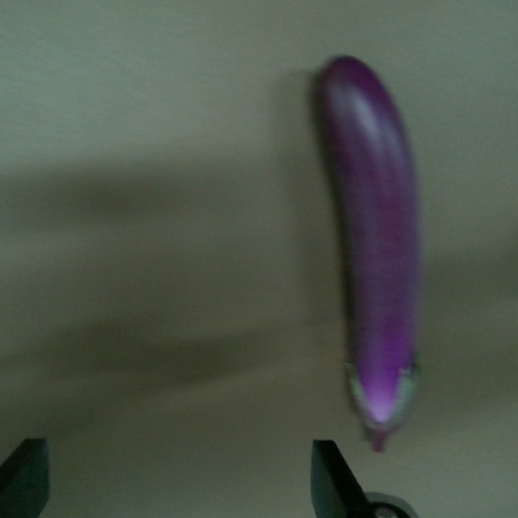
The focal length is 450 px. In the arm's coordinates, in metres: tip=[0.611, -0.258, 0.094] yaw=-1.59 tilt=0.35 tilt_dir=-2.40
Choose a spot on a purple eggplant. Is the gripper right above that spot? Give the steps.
Purple eggplant: at (371, 161)
Spot straight below the gripper: (149, 335)
Error right in the image ≈ 0.112 m
Error up in the image ≈ 0.094 m
Image right, in the arm's axes = (cos(yaw), sin(yaw)) = (cos(-1.59), sin(-1.59)) = (-0.019, -1.000)
Image up, in the arm's axes = (-sin(yaw), cos(yaw)) = (1.000, -0.019)
Move = error right · image right + error up · image up = 0.112 · (-0.019, -1.000) + 0.094 · (1.000, -0.019) = (0.092, -0.114) m
Target = tip + move = (0.611, -0.258) + (0.092, -0.114) = (0.703, -0.372) m
Distance to move = √(0.092² + (-0.114)²) = 0.146 m
Lined up (within 0.02 m)? 0.146 ≥ 0.02, so no
